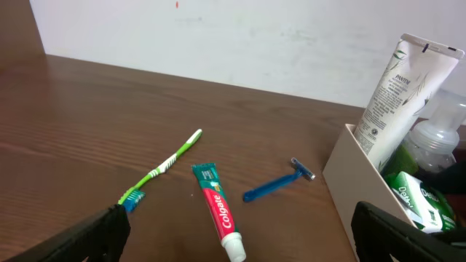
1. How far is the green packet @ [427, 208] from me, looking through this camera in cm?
20.7
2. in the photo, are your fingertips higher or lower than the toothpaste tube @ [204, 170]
Lower
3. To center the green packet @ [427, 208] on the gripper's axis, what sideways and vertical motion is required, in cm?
right 17.2 / down 8.0
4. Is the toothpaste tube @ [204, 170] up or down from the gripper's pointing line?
down
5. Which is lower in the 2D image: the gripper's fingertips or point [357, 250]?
Point [357, 250]
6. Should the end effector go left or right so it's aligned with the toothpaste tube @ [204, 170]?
left
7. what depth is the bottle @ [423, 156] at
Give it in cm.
25.7
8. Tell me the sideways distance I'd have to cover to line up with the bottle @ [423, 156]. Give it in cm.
right 20.8
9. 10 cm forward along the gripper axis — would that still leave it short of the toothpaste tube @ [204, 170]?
Yes
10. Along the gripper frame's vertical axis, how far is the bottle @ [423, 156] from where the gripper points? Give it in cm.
down 6.6
